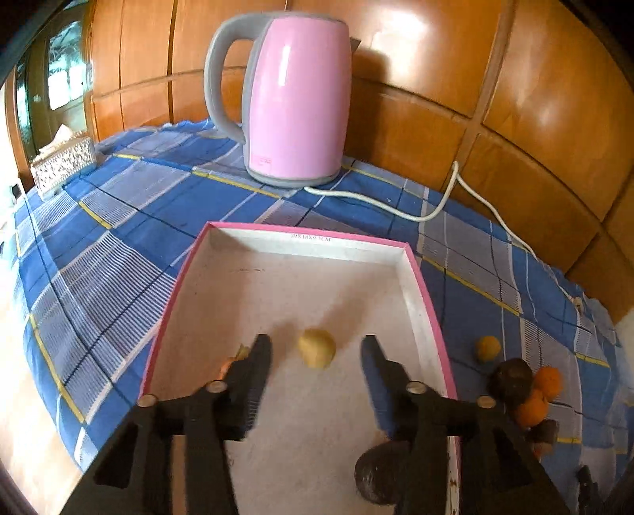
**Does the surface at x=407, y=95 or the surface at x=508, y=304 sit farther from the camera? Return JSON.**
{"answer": "surface at x=407, y=95"}

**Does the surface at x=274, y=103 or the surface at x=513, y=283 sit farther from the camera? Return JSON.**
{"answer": "surface at x=513, y=283"}

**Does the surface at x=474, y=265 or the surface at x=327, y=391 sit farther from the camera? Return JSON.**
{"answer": "surface at x=474, y=265"}

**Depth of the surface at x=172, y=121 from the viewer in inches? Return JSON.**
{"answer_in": 21}

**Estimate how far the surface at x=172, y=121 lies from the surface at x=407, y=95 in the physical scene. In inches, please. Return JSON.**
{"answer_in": 26}

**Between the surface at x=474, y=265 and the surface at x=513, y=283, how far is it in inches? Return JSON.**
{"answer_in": 3}

